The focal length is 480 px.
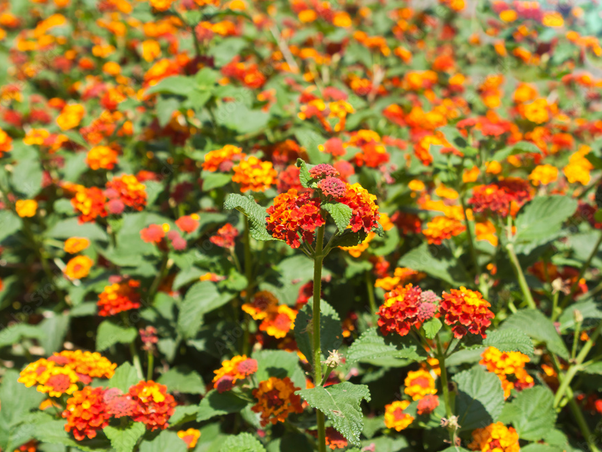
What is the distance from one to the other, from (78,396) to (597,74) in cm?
628

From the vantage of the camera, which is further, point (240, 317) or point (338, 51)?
point (338, 51)

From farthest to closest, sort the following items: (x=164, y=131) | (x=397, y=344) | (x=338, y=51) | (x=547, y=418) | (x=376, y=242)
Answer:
(x=338, y=51)
(x=164, y=131)
(x=376, y=242)
(x=547, y=418)
(x=397, y=344)

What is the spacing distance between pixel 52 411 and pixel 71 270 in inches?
29.1

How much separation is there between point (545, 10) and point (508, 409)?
5.93 m

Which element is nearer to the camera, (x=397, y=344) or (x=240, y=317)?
(x=397, y=344)

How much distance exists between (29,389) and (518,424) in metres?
2.08

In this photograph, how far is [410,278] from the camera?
219 cm

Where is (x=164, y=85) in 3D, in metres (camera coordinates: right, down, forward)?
(-0.68, -0.70, 2.35)

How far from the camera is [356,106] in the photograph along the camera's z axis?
2919 millimetres

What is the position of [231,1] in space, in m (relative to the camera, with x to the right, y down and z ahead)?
(-0.64, -2.05, 4.33)

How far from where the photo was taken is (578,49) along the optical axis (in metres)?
4.43

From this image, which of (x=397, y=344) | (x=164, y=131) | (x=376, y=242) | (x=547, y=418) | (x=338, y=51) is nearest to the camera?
(x=397, y=344)

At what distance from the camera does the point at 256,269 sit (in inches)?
83.2

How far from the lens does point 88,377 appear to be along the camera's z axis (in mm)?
1814

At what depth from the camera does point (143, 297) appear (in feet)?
7.58

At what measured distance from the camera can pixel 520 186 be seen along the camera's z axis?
7.15 ft

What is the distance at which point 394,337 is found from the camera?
5.19 feet

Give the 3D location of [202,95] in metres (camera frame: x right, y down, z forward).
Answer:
(-0.48, -0.63, 2.30)

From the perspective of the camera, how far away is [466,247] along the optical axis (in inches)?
91.9

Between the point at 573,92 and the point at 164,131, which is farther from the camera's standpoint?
the point at 573,92

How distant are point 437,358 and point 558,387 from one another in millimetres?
1008

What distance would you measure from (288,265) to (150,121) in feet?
4.75
